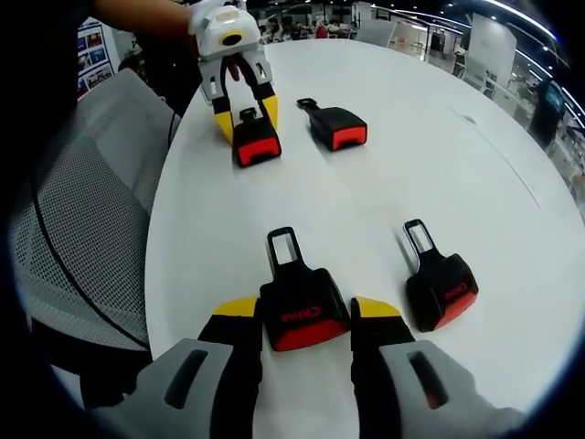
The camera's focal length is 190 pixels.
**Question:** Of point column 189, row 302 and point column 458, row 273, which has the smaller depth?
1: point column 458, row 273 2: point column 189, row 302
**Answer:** 1

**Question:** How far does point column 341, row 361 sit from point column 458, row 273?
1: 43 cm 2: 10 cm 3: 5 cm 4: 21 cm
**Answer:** 2

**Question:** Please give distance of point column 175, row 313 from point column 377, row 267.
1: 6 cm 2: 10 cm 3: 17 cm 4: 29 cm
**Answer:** 3

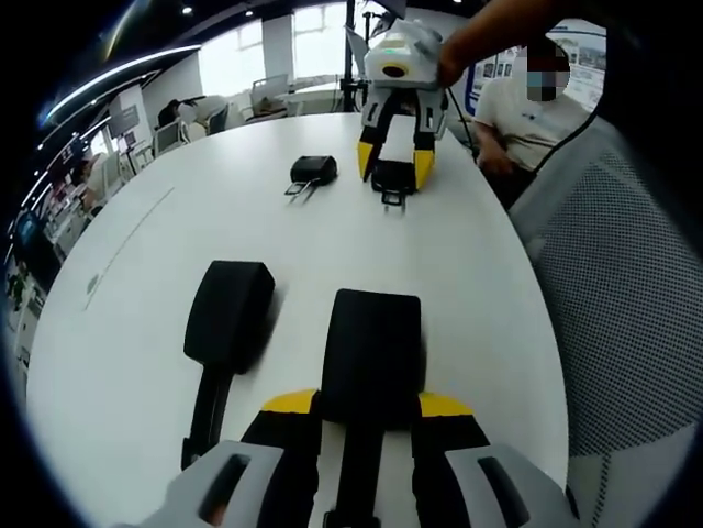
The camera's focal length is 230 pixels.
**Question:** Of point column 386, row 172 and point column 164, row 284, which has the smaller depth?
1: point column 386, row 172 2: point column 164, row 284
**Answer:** 2

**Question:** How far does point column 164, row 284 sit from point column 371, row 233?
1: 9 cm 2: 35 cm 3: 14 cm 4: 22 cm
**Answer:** 4

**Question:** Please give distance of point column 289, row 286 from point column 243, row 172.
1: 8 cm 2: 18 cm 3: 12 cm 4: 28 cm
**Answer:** 4

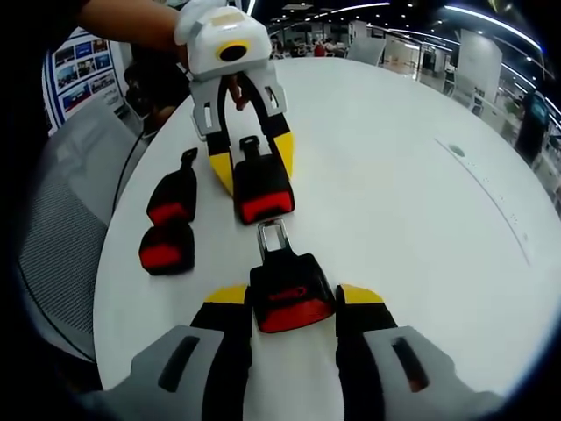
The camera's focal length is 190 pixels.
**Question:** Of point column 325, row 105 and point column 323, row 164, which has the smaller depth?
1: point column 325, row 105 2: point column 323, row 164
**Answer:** 2

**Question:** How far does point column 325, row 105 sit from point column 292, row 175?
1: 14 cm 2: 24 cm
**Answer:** 2

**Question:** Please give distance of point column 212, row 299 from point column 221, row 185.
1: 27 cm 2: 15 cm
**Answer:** 2

